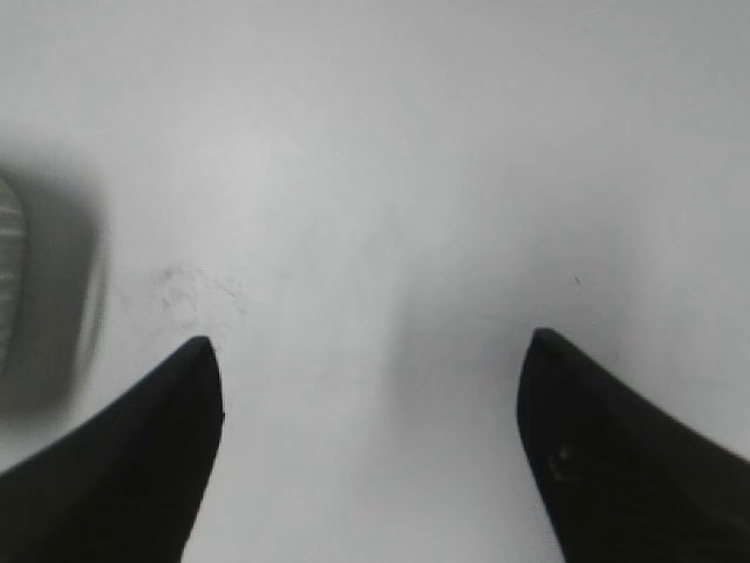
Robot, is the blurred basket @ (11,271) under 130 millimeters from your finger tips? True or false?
False
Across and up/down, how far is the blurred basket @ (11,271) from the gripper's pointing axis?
174 millimeters left, then 49 millimeters down
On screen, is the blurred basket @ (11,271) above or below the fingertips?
Above
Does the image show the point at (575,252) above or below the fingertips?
Above
